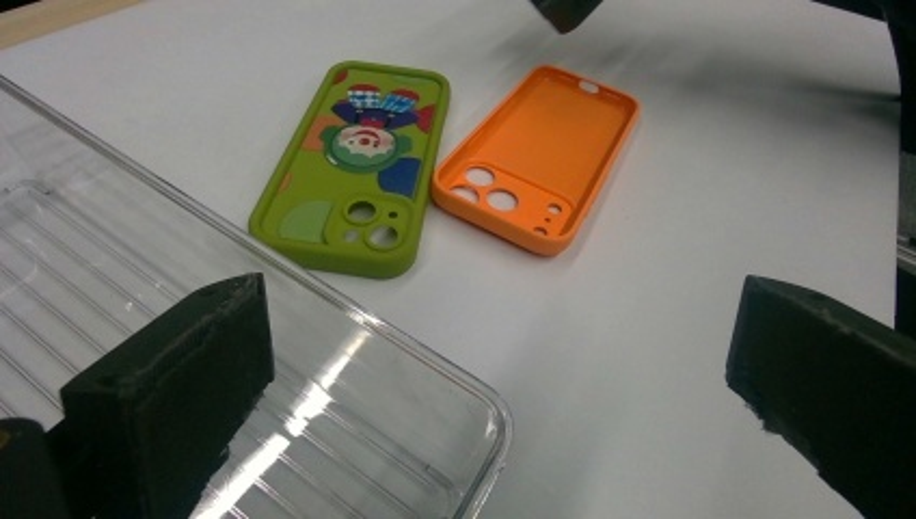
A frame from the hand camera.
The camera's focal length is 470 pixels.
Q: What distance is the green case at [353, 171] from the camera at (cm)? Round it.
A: The camera is separated from the green case at [353, 171] by 23 centimeters.
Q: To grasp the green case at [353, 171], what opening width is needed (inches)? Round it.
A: The estimated width of the green case at [353, 171] is 3 inches.
